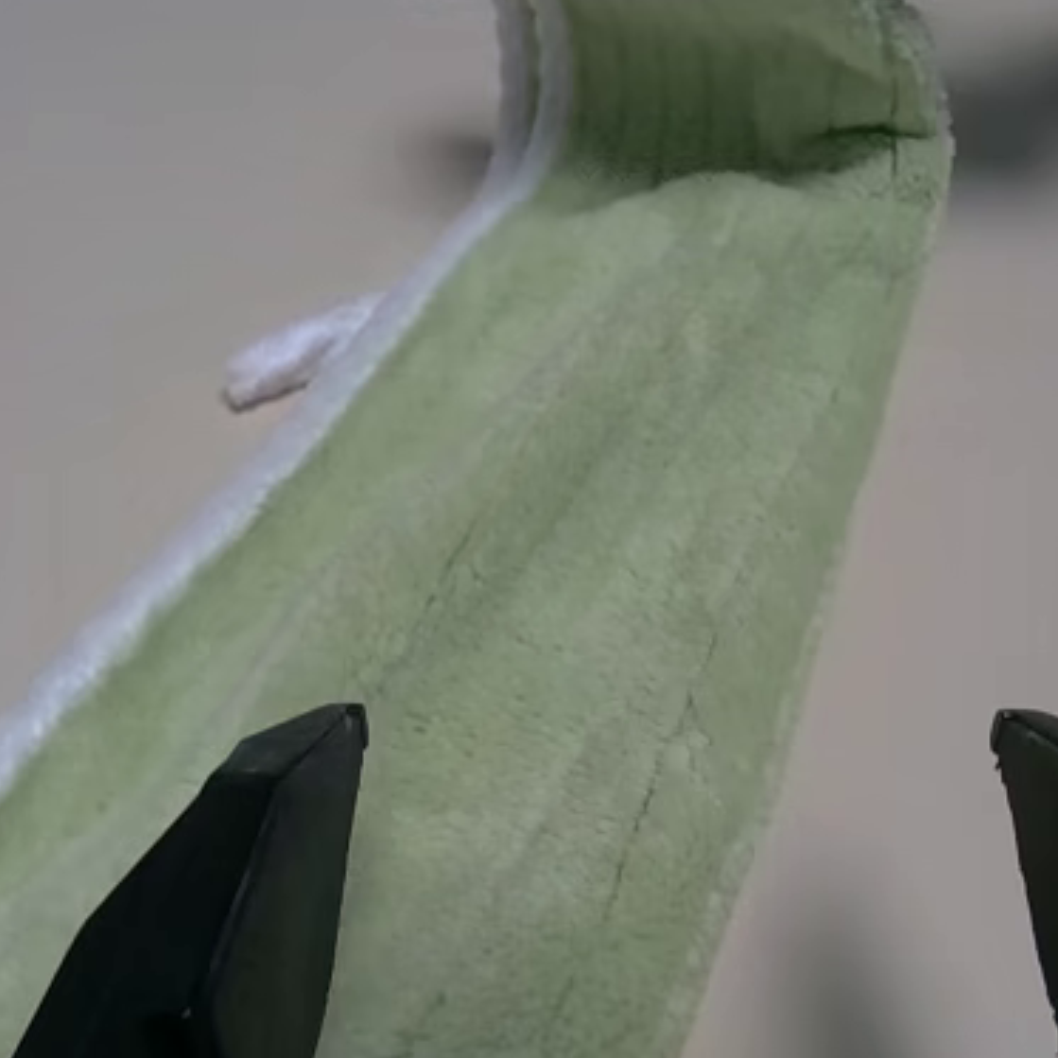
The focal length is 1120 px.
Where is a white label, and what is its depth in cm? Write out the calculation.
Pixel: (296, 353)
Endpoints: (222, 390), (361, 327)
Size in pixels = √((361 - 222)² + (390 - 327)²) = 153 px
Physical size ≈ 3.5 cm
Depth = focal length · physical size / size in pixels = 1120 · 3.5 / 153 = 25.6 cm
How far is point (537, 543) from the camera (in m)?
0.200
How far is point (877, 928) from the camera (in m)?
0.166
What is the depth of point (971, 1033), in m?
0.155
